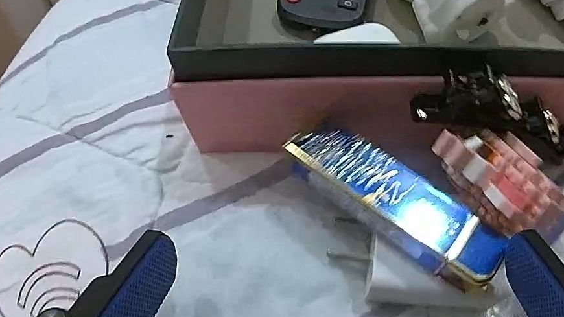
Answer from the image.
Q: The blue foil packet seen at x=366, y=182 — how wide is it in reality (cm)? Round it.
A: 2 cm
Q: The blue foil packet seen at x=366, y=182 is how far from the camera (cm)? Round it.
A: 13 cm
